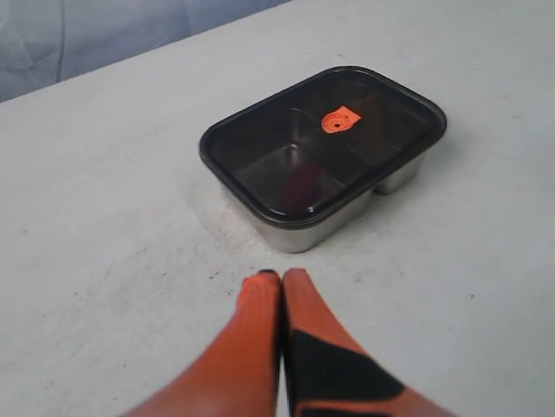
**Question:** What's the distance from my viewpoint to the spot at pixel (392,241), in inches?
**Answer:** I'd say 15.6in.

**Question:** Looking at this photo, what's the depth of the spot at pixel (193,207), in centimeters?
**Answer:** Around 42.7cm.

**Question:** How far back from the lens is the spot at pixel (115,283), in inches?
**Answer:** Roughly 14.6in.

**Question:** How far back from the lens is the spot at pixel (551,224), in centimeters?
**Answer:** Estimated at 40.5cm.

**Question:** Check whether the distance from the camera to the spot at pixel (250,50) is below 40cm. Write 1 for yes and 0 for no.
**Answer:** 0

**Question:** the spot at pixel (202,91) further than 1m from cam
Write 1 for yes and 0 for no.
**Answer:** 0

